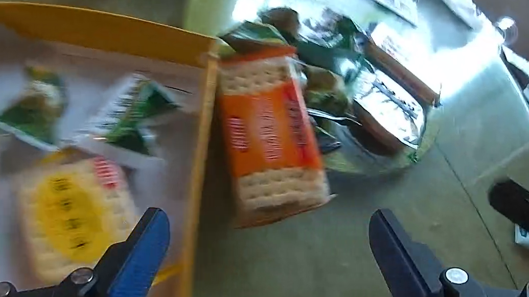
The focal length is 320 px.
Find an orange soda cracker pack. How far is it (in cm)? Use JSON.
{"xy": [277, 168], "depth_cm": 19.8}
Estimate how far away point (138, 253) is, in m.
0.09
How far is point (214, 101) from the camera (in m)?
0.22
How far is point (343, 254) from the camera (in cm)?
24.3
